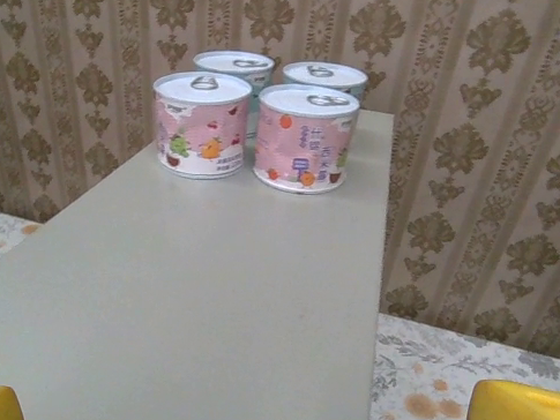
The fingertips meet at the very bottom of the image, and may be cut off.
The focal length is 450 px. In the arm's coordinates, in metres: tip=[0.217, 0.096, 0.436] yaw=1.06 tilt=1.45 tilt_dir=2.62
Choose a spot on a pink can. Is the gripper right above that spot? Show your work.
Pink can: at (199, 106)
Where the gripper would land: below the image
Error right in the image ~ -0.027 m
Error up in the image ~ 0.260 m
Image right, in the arm's axes = (cos(yaw), sin(yaw)) = (cos(1.06), sin(1.06)) = (0.489, 0.872)
Image up, in the arm's axes = (-sin(yaw), cos(yaw)) = (-0.872, 0.489)
Move = error right * image right + error up * image up = -0.027 * (0.489, 0.872) + 0.260 * (-0.872, 0.489) = (-0.240, 0.104) m
Goal = tip + move = (0.217, 0.096) + (-0.240, 0.104) = (-0.023, 0.200) m
Length of the move = sqrt((-0.240)**2 + 0.104**2) = 0.262 m
Lined up (within 0.02 m)? 0.262 >= 0.02, so no
